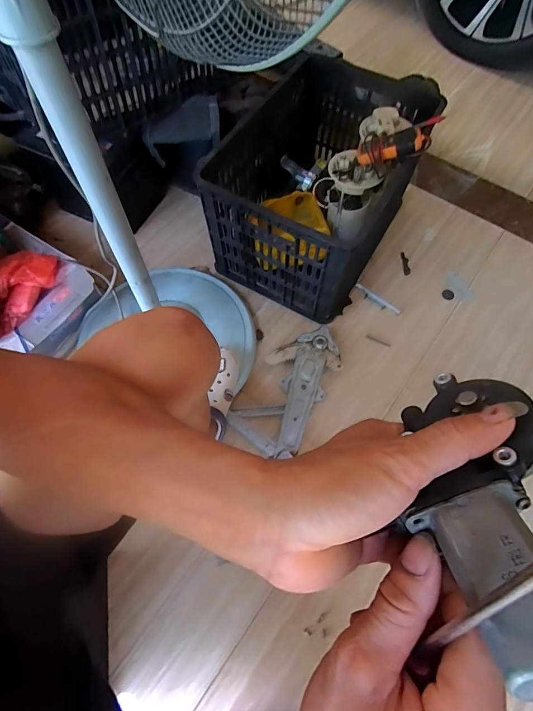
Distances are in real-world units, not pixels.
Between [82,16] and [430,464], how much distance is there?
79.0cm

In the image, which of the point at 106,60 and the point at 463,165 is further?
the point at 463,165

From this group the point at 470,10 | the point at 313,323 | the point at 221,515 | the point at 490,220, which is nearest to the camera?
the point at 221,515

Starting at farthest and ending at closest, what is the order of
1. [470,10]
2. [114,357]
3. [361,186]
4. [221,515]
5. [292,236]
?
[470,10] → [361,186] → [292,236] → [114,357] → [221,515]

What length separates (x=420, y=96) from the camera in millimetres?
797

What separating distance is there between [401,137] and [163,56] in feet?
1.56

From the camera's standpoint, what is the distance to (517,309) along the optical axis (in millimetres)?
842

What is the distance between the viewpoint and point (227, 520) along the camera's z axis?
0.588ft

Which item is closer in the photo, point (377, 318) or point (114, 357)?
point (114, 357)

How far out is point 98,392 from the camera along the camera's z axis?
0.24 meters

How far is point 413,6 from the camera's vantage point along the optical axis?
130.7cm

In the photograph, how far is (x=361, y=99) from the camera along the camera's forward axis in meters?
0.87

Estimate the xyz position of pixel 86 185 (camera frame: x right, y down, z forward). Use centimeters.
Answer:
(-21.3, -20.2, 43.5)

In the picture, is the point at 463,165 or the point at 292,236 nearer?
the point at 292,236

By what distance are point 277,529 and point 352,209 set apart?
0.77 m

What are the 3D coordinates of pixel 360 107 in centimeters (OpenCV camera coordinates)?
(22.7, -60.0, 88.7)

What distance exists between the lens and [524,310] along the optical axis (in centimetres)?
84.0

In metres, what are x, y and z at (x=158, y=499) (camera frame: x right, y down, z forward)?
(-0.058, 0.077, 0.196)

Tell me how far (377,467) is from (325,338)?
629 mm

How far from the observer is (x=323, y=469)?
0.575 ft

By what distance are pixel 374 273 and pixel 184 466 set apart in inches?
31.72

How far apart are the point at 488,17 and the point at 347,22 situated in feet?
1.59

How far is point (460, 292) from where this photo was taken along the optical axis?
87.1 centimetres
